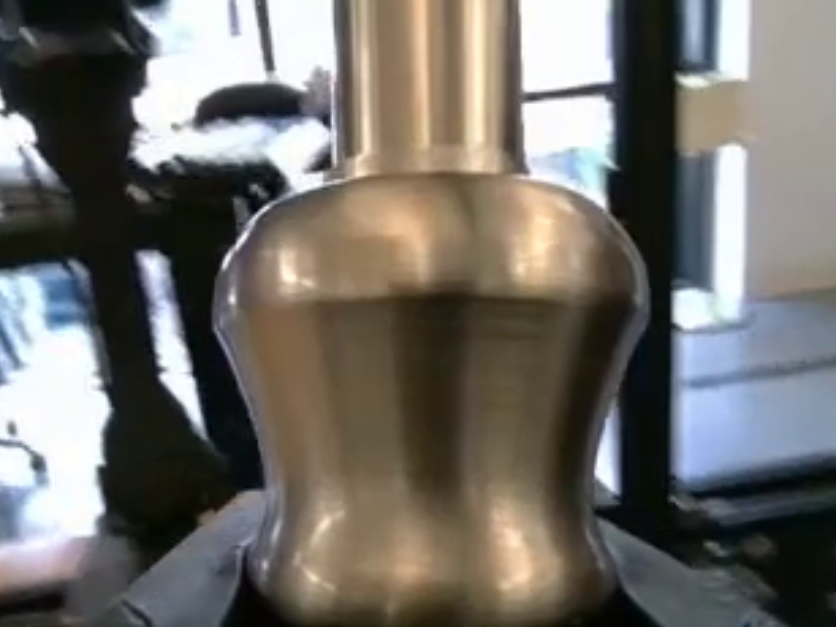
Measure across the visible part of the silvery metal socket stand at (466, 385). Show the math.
True size ≈ 3.4 cm
Endpoints: (242, 385), (614, 385)
Size in pixels = 614 - 242 = 372 px
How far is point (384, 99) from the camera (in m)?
0.08
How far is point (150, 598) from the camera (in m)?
0.08
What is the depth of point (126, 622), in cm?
7.4
